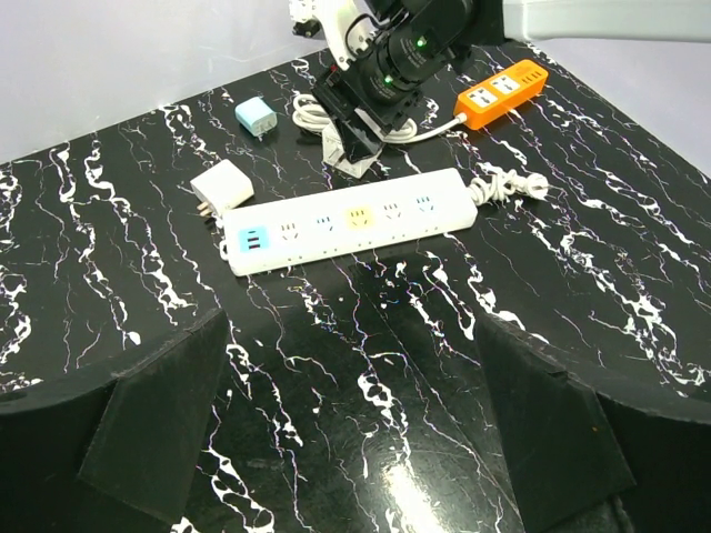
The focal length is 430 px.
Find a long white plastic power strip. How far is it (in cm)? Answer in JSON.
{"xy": [302, 230], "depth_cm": 50.5}
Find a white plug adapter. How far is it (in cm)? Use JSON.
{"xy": [223, 188], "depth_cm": 53.1}
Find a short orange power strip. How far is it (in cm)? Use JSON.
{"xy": [514, 86], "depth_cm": 64.1}
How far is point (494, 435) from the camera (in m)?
0.427
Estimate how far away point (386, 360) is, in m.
0.462
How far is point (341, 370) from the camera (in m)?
0.455
